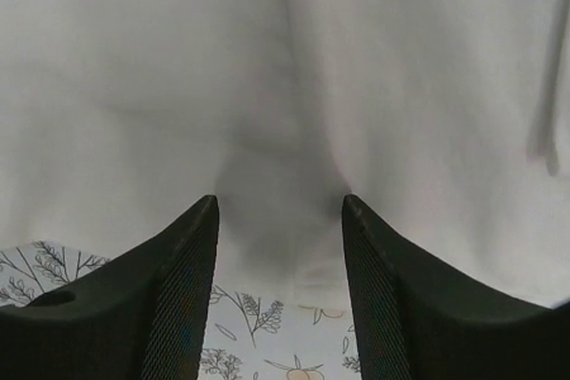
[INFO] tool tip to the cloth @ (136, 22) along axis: 1.0in
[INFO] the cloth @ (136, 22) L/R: left
